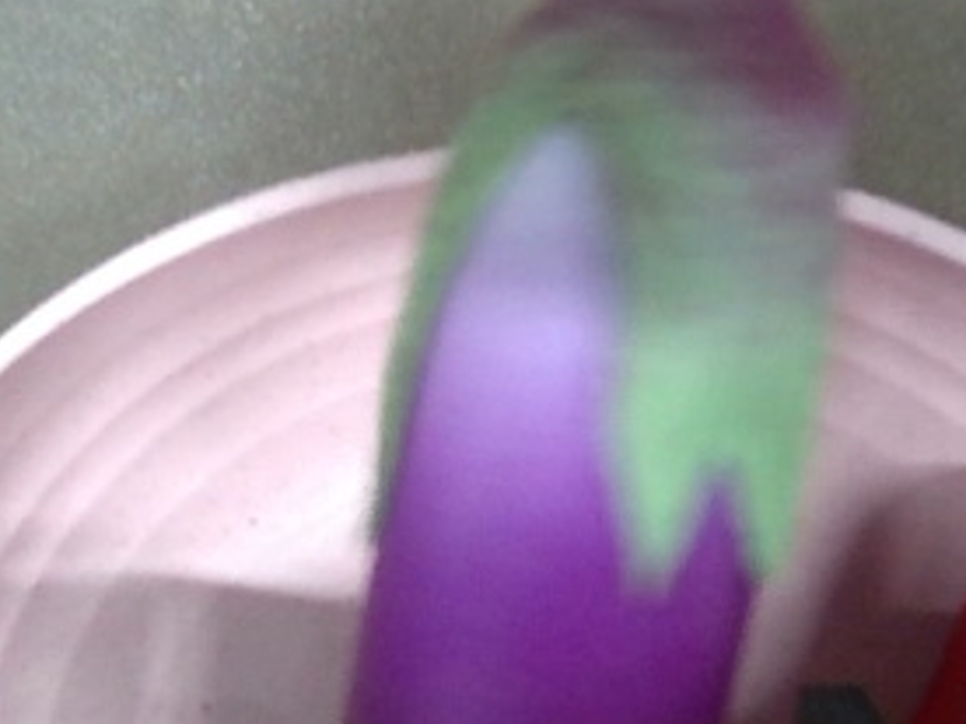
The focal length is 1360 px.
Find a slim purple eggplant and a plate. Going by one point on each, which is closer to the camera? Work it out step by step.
Slim purple eggplant: at (614, 330), depth ~ 11.2 cm
Plate: at (113, 522), depth ~ 17.2 cm
Depths: 11.2 < 17.2
Closer: slim purple eggplant
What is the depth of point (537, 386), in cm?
11.3
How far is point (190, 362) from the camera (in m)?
0.16
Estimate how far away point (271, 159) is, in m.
0.17
